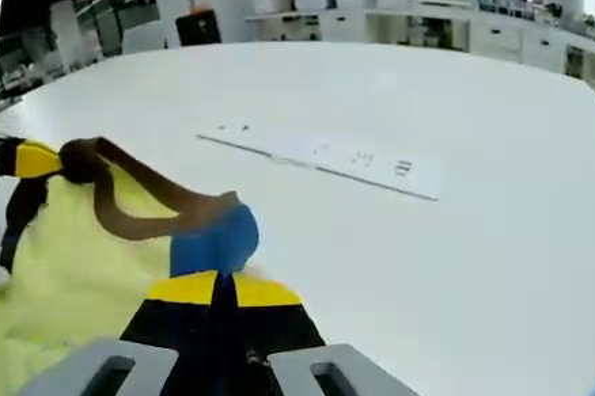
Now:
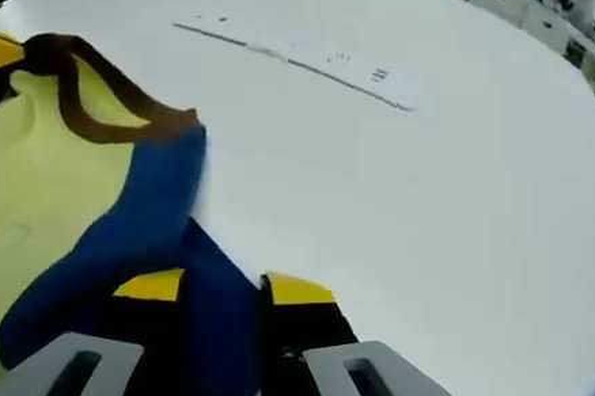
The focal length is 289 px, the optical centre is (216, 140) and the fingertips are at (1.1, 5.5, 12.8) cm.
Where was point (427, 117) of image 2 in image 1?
[451, 201]
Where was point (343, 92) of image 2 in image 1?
[370, 193]
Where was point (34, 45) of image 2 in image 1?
[68, 152]
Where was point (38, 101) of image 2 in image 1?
[75, 208]
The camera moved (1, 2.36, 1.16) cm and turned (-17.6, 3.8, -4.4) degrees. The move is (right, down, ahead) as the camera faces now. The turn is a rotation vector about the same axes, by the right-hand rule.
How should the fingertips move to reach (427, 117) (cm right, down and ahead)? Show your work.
Match in image 1: (451, 201)
Lens distortion: too large to triangulate
Depth by eye ≈ 17.9 cm
Right of the camera ≈ 16.2 cm
Down from the camera ≈ -1.8 cm
Offset = (right, down, depth) - fingertips = (16.2, -1.8, 17.9) - (1.1, 5.5, 12.8) = (15.1, -7.3, 5.1) cm
Is that point where the fingertips would close? no
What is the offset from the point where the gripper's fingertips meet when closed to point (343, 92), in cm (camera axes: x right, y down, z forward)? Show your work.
Match in image 1: (370, 193)
Lens distortion: too large to triangulate
Depth by eye ≈ 20.8 cm
Right of the camera ≈ 9.8 cm
Down from the camera ≈ -3.8 cm
Offset = (right, down, depth) - fingertips = (9.8, -3.8, 20.8) - (1.1, 5.5, 12.8) = (8.7, -9.3, 8.0) cm
Is that point where the fingertips would close? no
